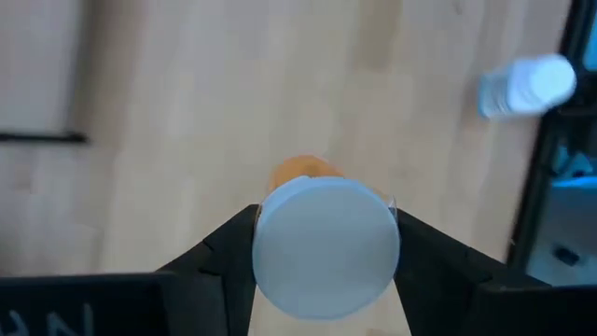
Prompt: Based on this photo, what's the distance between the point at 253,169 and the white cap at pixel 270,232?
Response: About 272 mm.

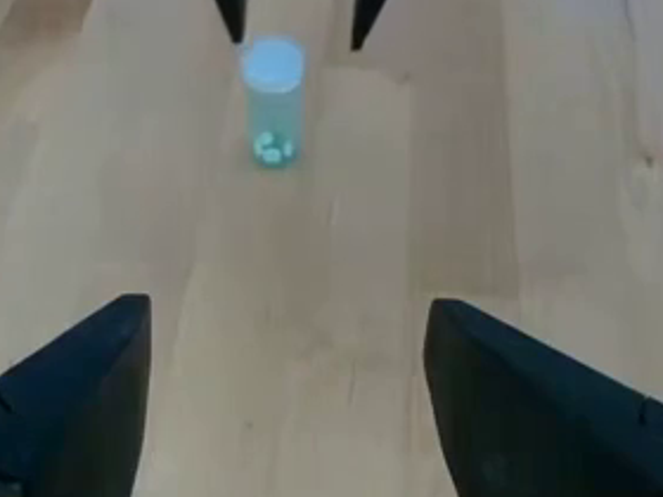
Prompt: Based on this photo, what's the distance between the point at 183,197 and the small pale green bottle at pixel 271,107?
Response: About 64 mm.

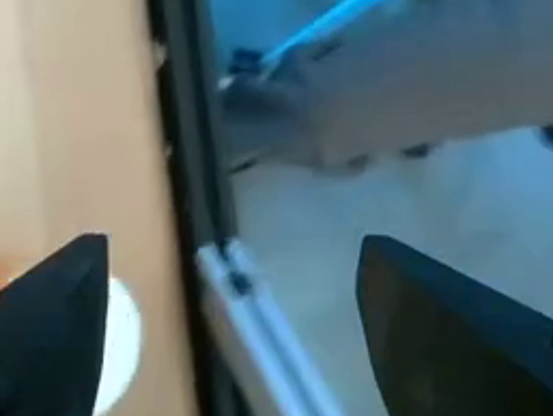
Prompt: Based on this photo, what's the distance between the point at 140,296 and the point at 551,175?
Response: About 1407 mm.

